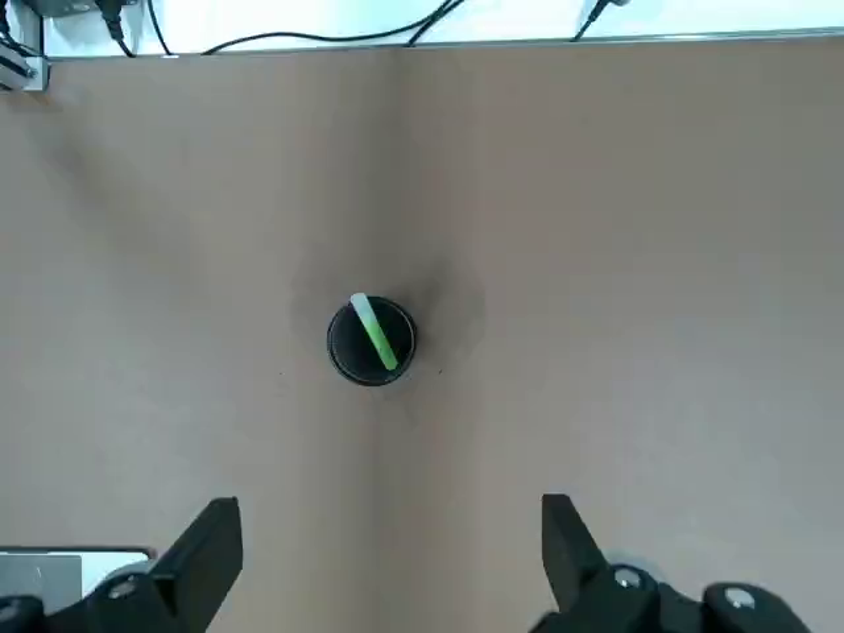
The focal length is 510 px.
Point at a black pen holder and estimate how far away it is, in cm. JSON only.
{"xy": [352, 352], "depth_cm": 51.9}
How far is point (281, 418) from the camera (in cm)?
61.0
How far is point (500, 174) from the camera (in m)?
0.593
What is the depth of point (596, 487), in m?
0.588
